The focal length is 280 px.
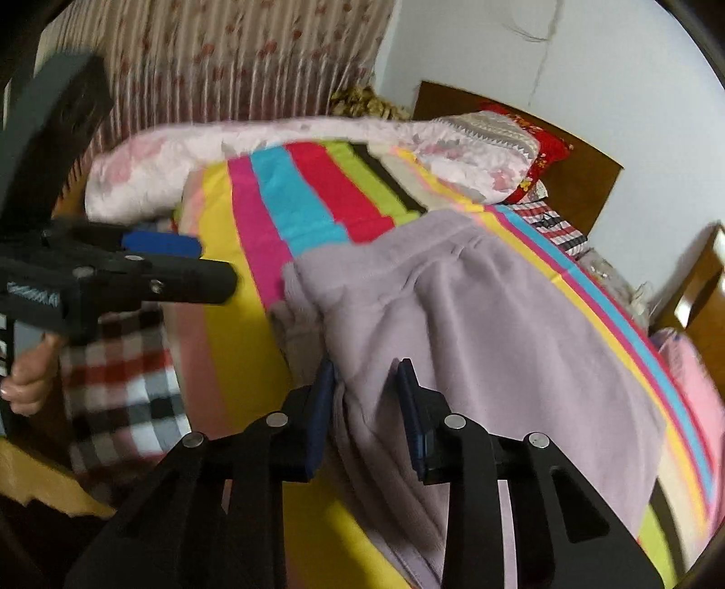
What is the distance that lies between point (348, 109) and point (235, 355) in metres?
2.022

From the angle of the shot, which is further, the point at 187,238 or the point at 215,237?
the point at 215,237

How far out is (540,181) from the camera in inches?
47.31

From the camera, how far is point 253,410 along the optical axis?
5.69 inches

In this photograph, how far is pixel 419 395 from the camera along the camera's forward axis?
0.094m

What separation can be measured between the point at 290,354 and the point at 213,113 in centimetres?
190.0

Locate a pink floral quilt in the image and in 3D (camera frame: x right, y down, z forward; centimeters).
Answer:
(253,145), at (-29.9, -42.5, 63.4)

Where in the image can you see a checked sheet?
(127, 390)

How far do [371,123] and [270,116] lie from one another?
88.6 centimetres

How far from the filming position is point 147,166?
48.9cm

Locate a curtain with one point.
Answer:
(227, 59)

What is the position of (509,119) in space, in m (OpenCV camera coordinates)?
(0.732, -0.920, 1.051)

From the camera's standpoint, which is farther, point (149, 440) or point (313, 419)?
point (149, 440)

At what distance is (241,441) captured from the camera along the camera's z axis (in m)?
0.066

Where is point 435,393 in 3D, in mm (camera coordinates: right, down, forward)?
(26, 33, 95)

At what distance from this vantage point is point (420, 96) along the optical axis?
5.367 ft

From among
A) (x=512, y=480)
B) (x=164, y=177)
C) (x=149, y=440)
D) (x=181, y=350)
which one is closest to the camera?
(x=512, y=480)

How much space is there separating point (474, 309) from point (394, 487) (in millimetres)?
107

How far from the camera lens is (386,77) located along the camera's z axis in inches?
71.40

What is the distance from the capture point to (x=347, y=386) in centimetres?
12.3
